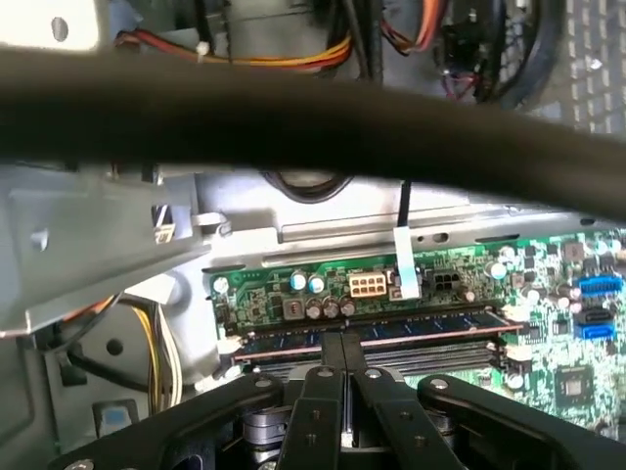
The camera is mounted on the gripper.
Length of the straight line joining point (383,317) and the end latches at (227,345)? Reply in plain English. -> 3.3 inches or so.
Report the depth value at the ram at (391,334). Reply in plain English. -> Roughly 7.5 inches from the viewpoint.
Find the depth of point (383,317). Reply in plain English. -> 8.1 inches, roughly.
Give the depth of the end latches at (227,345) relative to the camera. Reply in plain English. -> Somewhere near 7.8 inches.
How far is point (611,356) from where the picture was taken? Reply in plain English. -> It's 8.4 inches away.
